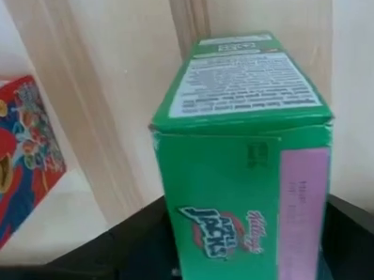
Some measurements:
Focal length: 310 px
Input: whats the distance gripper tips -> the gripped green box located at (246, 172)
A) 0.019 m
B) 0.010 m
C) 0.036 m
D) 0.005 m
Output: C
